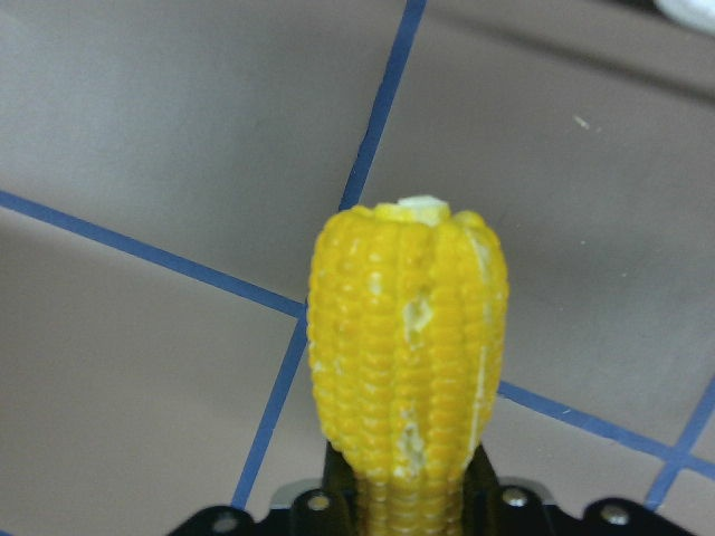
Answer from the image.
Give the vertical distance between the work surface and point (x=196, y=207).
0.0 cm.
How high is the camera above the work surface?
31.5 cm.
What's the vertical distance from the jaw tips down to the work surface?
16.6 cm.
